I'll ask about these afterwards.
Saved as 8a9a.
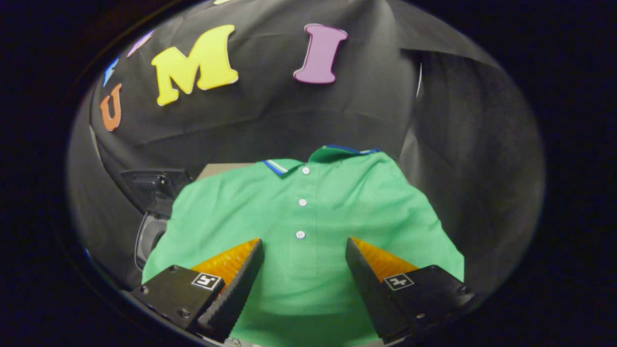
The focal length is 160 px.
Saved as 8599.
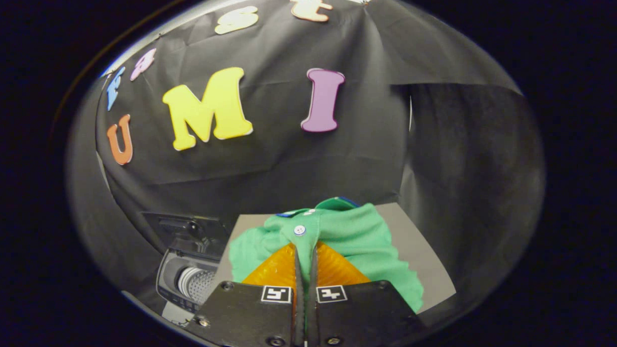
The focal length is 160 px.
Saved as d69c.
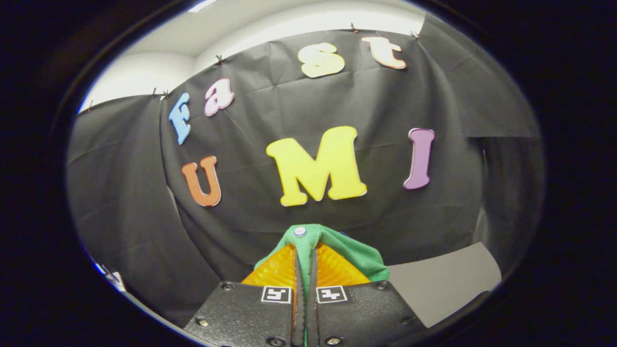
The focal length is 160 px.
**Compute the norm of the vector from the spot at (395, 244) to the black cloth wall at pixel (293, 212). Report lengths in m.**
0.533 m

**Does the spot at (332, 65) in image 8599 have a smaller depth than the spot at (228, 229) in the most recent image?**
yep

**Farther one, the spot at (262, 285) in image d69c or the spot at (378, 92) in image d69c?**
the spot at (378, 92) in image d69c

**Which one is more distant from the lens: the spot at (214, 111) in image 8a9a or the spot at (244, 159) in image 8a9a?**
the spot at (244, 159) in image 8a9a

